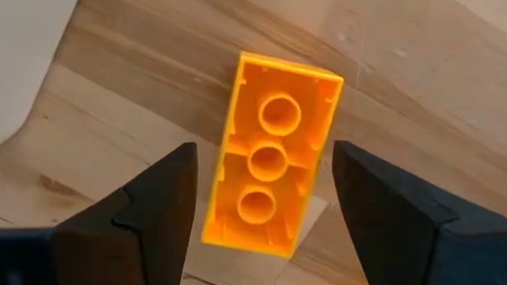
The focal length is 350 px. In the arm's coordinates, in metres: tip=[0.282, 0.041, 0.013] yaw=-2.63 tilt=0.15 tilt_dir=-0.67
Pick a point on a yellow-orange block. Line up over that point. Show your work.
Yellow-orange block: pixel (285, 94)
Going straight down, the gripper lands at: (267, 153)
Offset right in the image ~ 0.005 m
Offset up in the image ~ 0.019 m
Image right, in the arm's axes = (cos(yaw), sin(yaw)) = (cos(-2.63), sin(-2.63)) = (-0.872, -0.490)
Image up, in the arm's axes = (-sin(yaw), cos(yaw)) = (0.490, -0.872)
Move = offset right * image right + offset up * image up = 0.005 * (-0.872, -0.490) + 0.019 * (0.490, -0.872) = (0.005, -0.019) m
Goal = tip + move = (0.282, 0.041) + (0.005, -0.019) = (0.287, 0.022) m
Distance to move = sqrt(0.005**2 + (-0.019)**2) = 0.01965 m
Lined up already (within 0.02 m)? 0.01965 < 0.02, so yes
